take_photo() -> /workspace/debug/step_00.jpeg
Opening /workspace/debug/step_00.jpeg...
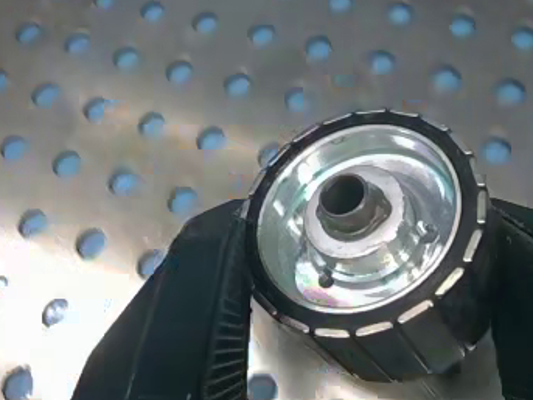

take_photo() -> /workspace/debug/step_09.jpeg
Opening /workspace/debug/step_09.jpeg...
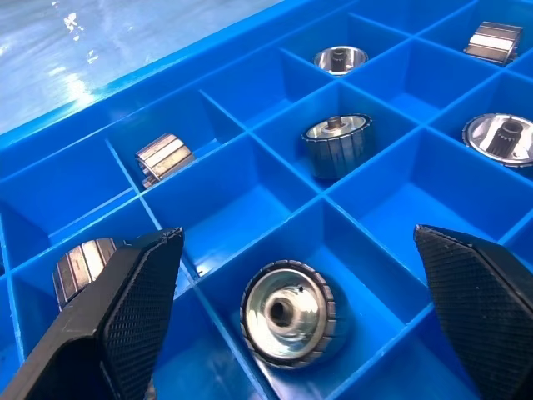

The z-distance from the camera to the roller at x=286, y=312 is 11.2 centimetres.
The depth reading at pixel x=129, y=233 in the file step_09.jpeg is 14.3 centimetres.
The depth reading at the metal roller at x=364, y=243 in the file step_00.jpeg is 8.5 centimetres.
